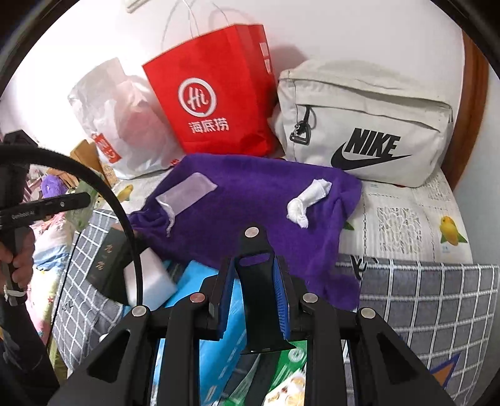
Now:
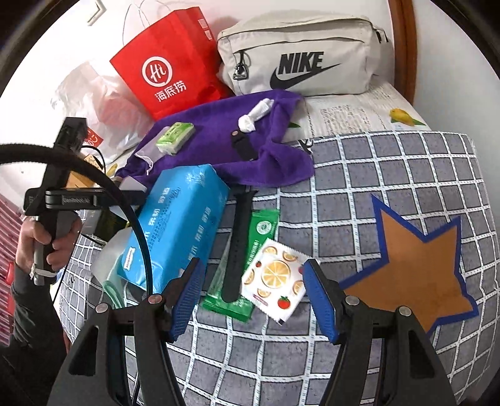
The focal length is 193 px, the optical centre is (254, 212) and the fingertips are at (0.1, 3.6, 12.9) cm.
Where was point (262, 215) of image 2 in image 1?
[296, 344]
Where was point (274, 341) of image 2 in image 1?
out of view
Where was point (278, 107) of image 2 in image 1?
[339, 203]
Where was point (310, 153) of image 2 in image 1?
[360, 279]
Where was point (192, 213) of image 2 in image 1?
[223, 354]
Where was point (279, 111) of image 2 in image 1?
[339, 210]
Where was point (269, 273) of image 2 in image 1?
[293, 400]
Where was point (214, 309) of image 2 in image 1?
out of view
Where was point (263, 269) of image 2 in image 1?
[289, 395]
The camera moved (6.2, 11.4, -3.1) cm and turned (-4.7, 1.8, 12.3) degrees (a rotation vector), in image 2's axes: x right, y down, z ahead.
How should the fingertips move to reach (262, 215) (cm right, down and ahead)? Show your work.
Same point in image 1: (296, 344)
Lens distortion: too large to triangulate
Estimated depth ≈ 22.1 cm
Right of the camera = (x - centre x) · depth / focal length = (262 - 254) · 22.1 / 193 = 0.9 cm
Down from the camera = (y - centre y) · depth / focal length = (215 - 212) · 22.1 / 193 = 0.3 cm
From the fingertips = (right, down, depth) - fingertips = (0.9, 0.3, 22.1) - (0.1, 3.6, 12.9) = (0.8, -3.3, 9.2) cm
Between the fingers? no
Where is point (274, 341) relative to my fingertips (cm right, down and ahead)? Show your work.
Same point in image 1: out of view, so can't triangulate
Estimated depth ≈ 14.2 cm
Right of the camera ≈ 1.8 cm
Down from the camera ≈ 11.4 cm
From the fingertips = (right, down, depth) - fingertips = (1.8, 11.4, 14.2) - (0.1, 3.6, 12.9) = (1.7, 7.8, 1.3) cm
Between the fingers? no
